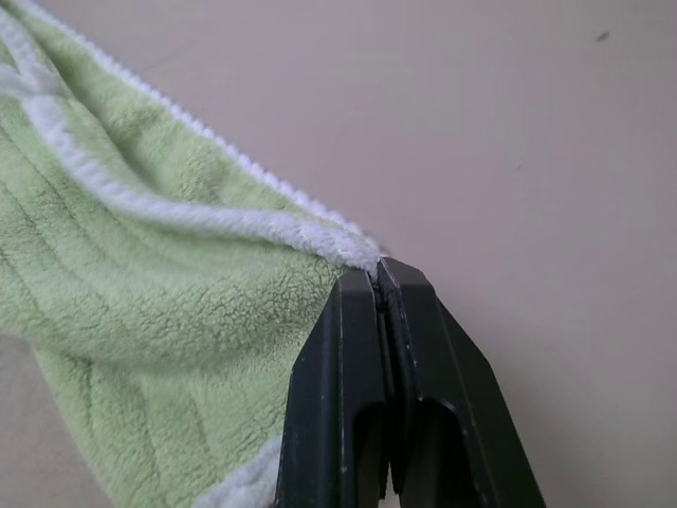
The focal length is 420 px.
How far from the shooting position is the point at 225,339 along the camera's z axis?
9.7 cm

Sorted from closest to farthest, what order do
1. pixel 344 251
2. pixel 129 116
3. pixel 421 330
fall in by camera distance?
1. pixel 421 330
2. pixel 344 251
3. pixel 129 116

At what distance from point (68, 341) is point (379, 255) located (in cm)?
7.9

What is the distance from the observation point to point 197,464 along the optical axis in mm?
88

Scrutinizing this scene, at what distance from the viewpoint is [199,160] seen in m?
0.14

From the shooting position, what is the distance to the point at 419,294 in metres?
0.07

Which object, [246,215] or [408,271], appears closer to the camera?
[408,271]

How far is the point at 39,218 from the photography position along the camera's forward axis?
0.12 m

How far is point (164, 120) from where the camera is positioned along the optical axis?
152 mm

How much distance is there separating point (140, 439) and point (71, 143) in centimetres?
9.4

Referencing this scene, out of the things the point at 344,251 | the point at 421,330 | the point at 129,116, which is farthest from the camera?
the point at 129,116

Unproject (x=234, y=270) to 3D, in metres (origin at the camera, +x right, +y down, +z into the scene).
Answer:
(-0.025, 0.004, 0.105)

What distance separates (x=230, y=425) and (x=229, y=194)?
6.9 cm

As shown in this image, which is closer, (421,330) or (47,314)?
(421,330)

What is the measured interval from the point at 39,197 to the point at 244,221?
0.229 feet

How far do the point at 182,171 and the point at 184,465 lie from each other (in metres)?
0.09

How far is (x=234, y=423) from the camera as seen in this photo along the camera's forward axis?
0.299ft

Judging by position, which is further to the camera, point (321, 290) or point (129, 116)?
point (129, 116)

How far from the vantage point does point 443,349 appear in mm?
65

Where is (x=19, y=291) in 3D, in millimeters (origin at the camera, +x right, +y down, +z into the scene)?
(-84, 10, 111)

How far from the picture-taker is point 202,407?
0.09m

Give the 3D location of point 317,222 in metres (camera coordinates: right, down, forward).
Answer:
(-0.004, -0.008, 0.106)

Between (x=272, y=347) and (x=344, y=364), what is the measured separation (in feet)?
0.13
